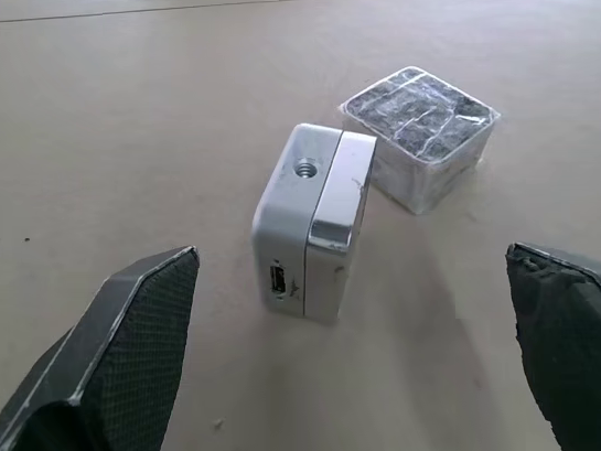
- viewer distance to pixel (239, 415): 0.107 meters
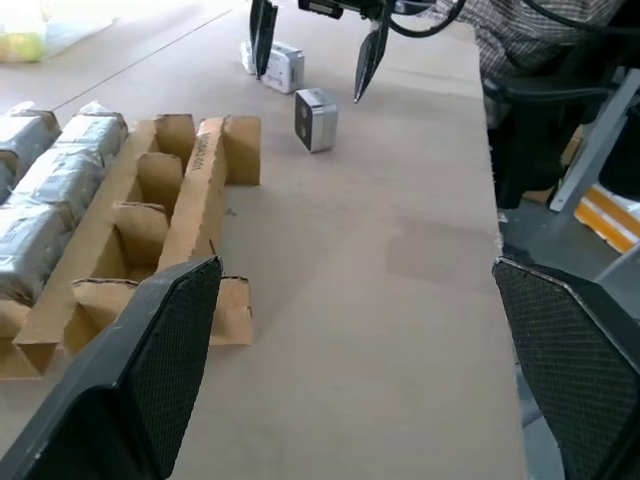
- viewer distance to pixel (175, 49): 0.472 meters
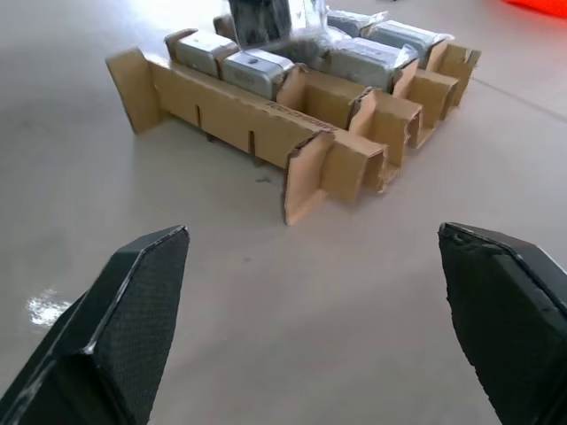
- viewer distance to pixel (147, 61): 0.232 meters
